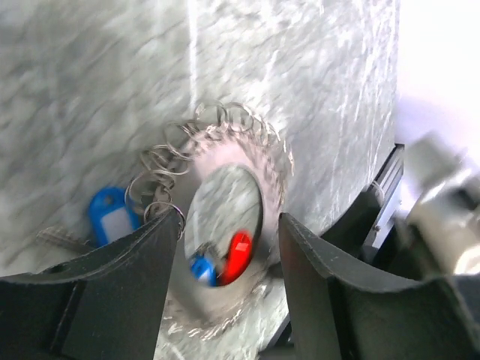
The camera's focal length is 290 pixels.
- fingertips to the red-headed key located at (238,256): 0.091 meters
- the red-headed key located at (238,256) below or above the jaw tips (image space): below
